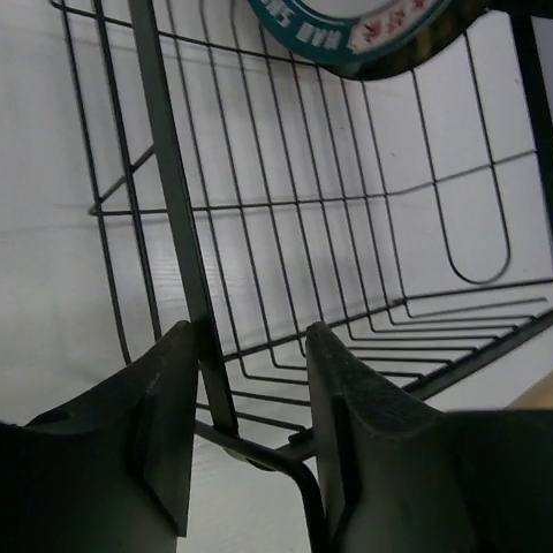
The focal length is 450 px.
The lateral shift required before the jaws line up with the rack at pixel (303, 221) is 2.8 centimetres right.
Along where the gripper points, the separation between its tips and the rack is 19.7 centimetres.
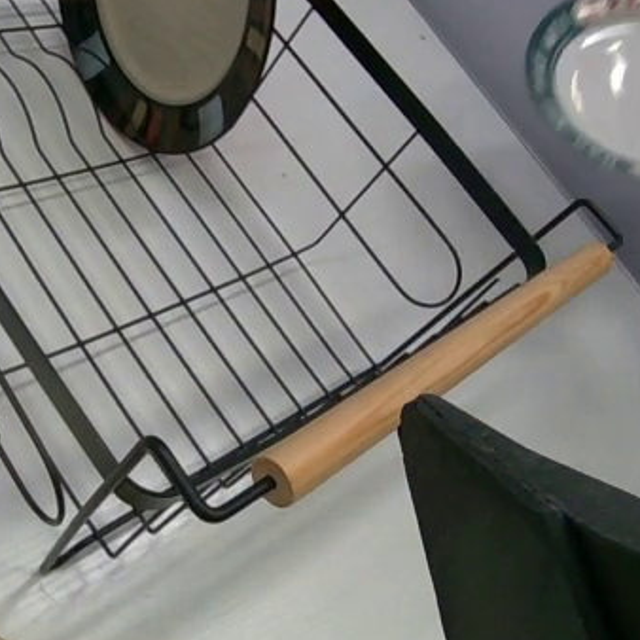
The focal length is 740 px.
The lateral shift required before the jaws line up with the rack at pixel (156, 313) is 3.9 centimetres left.
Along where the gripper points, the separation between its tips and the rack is 22.4 centimetres.
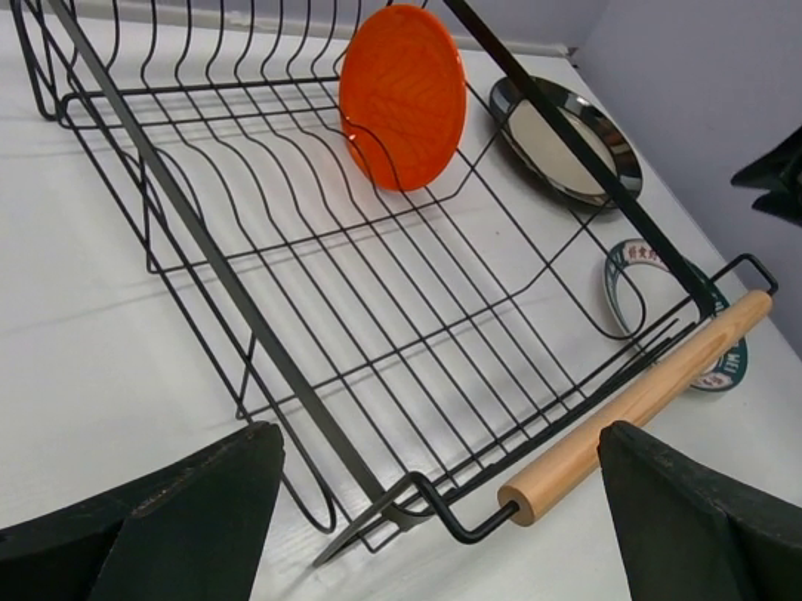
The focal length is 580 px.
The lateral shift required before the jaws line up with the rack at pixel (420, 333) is 2.8 centimetres left.
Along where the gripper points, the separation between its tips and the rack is 24.2 centimetres.
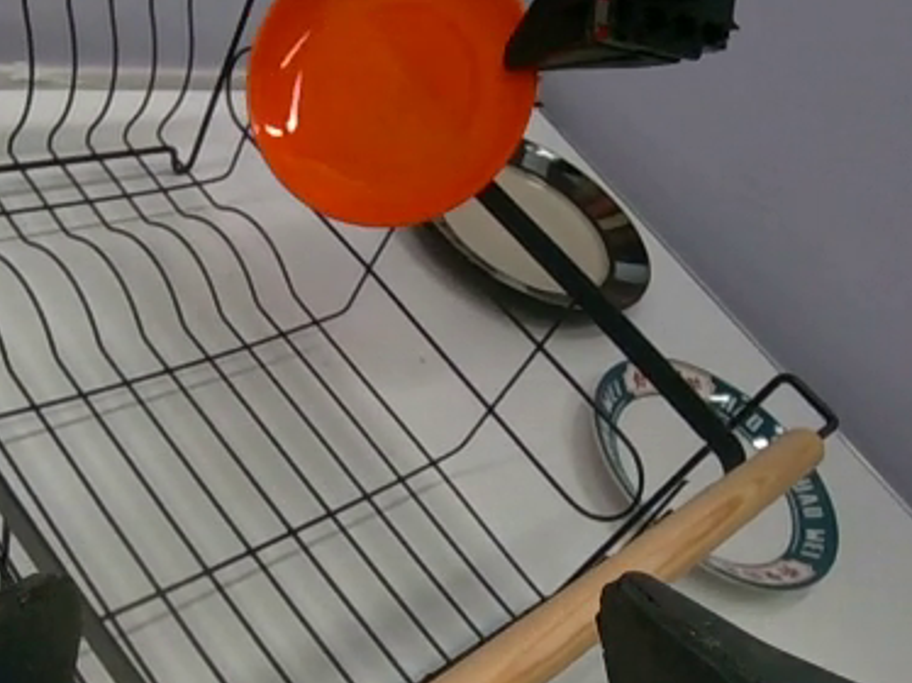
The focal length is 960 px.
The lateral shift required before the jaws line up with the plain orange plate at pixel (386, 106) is 1.3 centimetres right.
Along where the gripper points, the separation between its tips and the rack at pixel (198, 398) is 29.1 centimetres.
